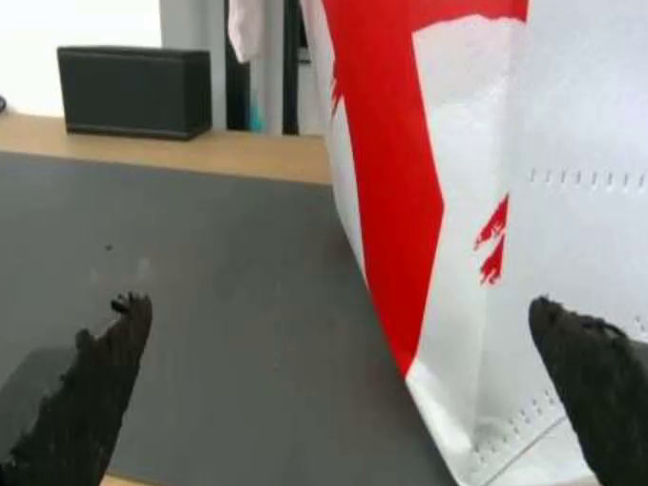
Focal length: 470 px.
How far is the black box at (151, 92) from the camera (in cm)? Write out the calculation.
True size ≈ 22.6 cm
Opposite edges: (62, 88), (210, 95)
Apparent size = √((210 - 62)² + (95 - 88)²) = 148 px
Distance from the camera = focal length · true size / apparent size = 470 · 22.6 / 148 = 71.8 cm
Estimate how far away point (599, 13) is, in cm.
15.3
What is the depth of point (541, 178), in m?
0.169
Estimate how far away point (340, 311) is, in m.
0.328
